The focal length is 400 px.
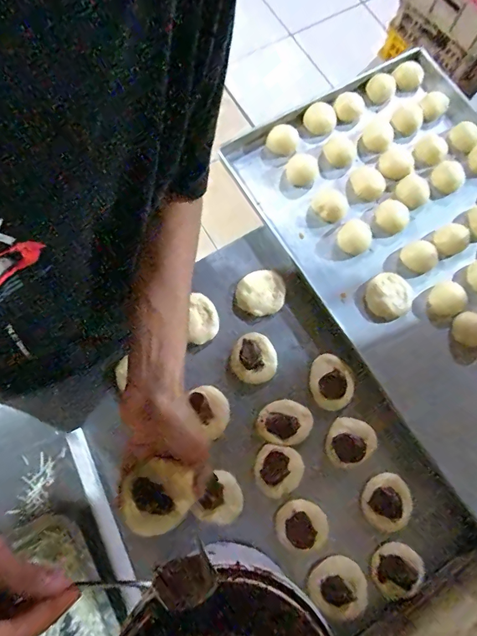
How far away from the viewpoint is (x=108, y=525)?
0.53 metres

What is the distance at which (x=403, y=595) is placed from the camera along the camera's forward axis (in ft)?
1.72

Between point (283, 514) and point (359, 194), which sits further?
point (359, 194)

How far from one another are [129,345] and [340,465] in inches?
14.34

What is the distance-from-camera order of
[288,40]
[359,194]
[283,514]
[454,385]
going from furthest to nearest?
[288,40], [359,194], [454,385], [283,514]

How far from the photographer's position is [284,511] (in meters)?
0.55

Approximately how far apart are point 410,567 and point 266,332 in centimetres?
37.0

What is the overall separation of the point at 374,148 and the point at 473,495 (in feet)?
1.91

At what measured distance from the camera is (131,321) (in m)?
0.37

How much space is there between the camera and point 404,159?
2.264 ft

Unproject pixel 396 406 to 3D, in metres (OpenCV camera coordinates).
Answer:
(0.234, 0.130, 0.584)

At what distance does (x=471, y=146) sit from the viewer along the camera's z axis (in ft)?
2.29

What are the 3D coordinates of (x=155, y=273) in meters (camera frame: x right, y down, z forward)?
(-0.077, -0.042, 0.373)

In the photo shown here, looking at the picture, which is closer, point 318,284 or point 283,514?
point 283,514

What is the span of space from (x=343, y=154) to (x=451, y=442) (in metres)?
0.49

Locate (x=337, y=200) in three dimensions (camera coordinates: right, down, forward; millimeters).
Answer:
(165, -197, 661)

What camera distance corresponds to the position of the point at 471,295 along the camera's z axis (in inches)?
24.45

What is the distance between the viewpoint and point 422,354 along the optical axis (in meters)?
0.62

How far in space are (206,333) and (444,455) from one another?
386 millimetres

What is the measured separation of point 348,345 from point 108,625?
482 millimetres

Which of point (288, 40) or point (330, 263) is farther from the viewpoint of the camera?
point (288, 40)

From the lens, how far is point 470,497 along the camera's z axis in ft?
1.81

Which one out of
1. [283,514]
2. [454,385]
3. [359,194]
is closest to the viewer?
[283,514]
